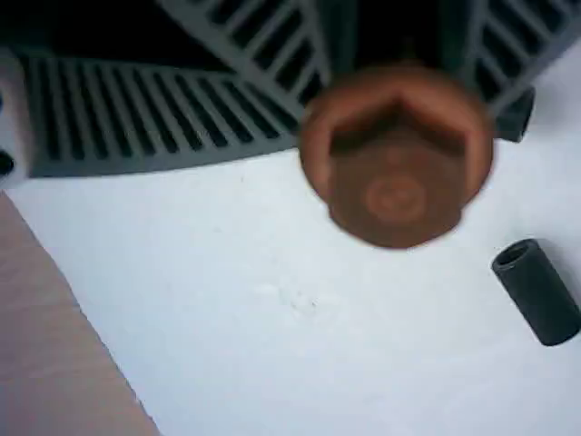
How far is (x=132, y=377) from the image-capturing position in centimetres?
22.6

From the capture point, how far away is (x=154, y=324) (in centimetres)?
26.8

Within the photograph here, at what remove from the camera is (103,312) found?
10.46 inches

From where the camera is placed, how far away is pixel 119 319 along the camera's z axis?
0.873 ft

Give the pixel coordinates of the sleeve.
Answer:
[537, 291]

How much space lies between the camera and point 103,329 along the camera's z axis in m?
0.262

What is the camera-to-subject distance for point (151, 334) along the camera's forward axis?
0.877ft

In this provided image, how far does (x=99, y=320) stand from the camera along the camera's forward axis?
10.44 inches
